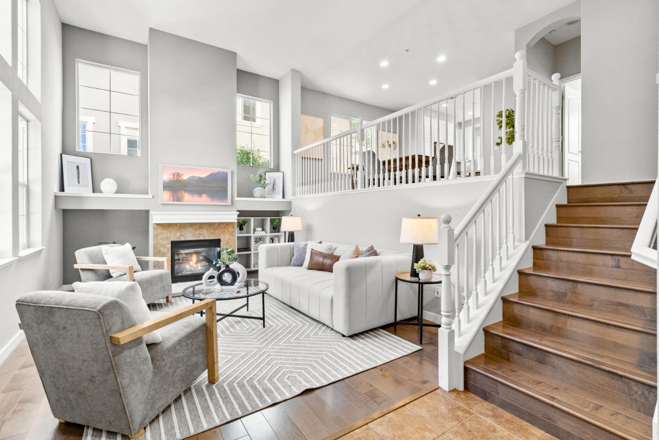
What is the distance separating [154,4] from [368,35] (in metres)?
3.18

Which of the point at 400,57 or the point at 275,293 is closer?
the point at 275,293

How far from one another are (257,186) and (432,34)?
413 cm

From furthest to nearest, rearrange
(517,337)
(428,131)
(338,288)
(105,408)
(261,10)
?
(428,131) > (261,10) > (338,288) > (517,337) > (105,408)

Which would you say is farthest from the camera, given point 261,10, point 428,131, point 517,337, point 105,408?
point 428,131

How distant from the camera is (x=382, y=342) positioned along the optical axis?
9.76 ft

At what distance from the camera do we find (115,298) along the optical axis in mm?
1617

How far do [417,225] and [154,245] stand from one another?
4132 millimetres

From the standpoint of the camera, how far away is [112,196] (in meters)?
4.84

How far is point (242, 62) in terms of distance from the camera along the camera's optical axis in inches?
241

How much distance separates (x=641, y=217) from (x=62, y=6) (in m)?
7.21

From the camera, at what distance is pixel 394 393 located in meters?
2.16

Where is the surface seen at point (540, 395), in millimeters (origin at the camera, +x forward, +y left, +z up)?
(1827, -1197, -997)

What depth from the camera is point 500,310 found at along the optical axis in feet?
8.21

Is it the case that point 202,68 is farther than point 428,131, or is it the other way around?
point 428,131

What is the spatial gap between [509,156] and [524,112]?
341 cm

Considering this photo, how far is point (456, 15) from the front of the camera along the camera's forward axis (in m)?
4.73

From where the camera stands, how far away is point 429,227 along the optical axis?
122 inches

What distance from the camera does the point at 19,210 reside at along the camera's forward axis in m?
3.10

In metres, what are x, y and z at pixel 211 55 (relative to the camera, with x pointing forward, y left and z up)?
(5.62, 2.07, 2.87)

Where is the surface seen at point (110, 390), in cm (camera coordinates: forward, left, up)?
(161, 109, -85)

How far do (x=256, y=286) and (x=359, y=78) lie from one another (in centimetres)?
520

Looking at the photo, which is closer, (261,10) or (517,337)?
(517,337)
